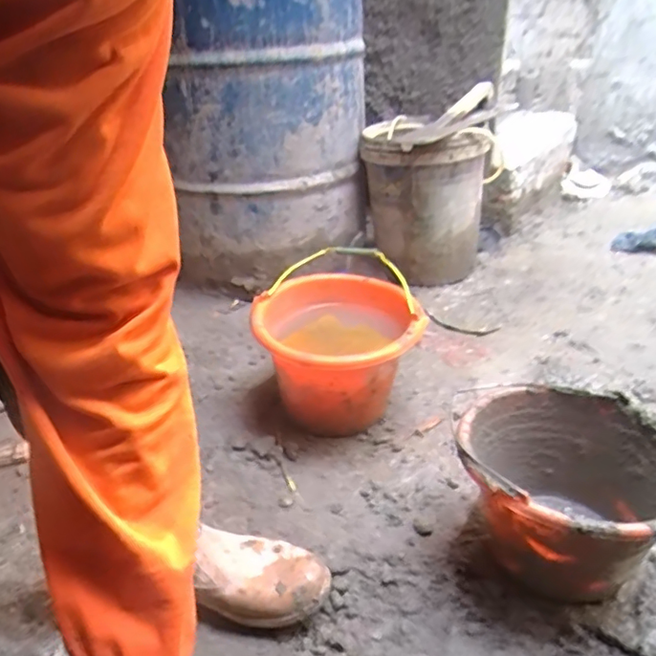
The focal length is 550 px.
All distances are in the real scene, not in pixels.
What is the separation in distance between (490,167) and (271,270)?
23.65 inches

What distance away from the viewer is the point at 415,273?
4.415 ft

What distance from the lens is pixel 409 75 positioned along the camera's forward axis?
4.966 feet

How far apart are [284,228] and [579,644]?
1006 millimetres

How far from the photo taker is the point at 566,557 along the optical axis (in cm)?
56.1

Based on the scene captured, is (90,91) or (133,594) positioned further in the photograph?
(133,594)

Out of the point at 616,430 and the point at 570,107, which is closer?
the point at 616,430

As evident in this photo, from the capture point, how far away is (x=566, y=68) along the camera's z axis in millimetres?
1717

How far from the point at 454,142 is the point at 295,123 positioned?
0.354m

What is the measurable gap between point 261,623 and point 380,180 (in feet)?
3.304

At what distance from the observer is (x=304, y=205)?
1.311 meters

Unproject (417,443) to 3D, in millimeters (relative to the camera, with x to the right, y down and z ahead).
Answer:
(147, 190, 909)

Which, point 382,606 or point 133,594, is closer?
point 133,594

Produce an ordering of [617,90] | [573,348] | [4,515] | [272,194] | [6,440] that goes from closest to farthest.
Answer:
[4,515], [6,440], [573,348], [272,194], [617,90]

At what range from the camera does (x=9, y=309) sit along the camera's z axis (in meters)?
0.278

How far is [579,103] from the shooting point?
183.2cm

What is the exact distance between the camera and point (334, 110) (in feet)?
4.096

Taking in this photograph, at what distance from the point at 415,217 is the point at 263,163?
36.8 centimetres

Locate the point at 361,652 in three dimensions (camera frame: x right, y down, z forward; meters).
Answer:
(0.037, 0.353, 0.601)

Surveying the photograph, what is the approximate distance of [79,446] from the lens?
290mm

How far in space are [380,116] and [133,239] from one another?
143.4cm

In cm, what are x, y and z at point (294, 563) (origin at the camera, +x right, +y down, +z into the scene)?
(-3.8, 26.6, 62.3)

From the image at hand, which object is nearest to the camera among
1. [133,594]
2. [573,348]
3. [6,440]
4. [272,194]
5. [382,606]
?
[133,594]
